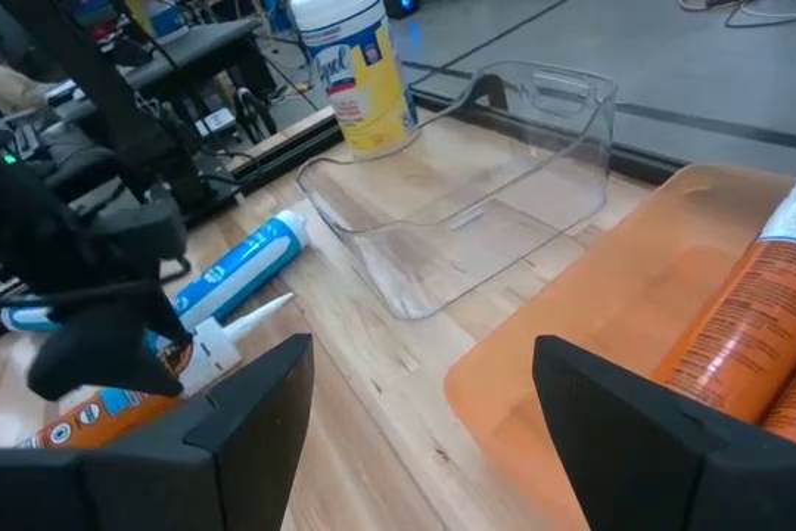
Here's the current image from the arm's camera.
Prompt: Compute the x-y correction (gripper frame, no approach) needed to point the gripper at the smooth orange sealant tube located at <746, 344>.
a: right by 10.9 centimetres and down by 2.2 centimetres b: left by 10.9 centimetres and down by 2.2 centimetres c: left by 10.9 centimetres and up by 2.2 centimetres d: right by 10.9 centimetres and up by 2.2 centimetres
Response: a

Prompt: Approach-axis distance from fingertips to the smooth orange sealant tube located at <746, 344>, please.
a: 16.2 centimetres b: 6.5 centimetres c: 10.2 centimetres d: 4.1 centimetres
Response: d

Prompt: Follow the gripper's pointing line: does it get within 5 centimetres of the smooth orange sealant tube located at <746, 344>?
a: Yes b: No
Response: b

